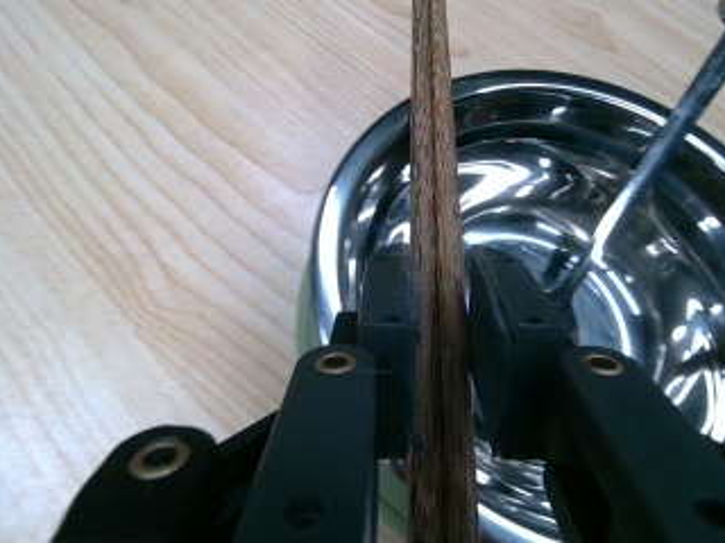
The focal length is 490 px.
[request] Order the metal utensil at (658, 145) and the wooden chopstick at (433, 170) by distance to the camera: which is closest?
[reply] The wooden chopstick
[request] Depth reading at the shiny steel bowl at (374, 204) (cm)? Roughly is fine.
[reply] About 13 cm
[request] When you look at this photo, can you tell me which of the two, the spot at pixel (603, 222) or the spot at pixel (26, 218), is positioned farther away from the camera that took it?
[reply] The spot at pixel (26, 218)
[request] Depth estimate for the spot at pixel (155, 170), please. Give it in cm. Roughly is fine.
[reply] About 19 cm
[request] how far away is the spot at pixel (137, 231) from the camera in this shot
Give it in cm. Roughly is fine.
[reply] About 18 cm
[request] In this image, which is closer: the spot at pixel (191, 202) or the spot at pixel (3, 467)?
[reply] The spot at pixel (3, 467)
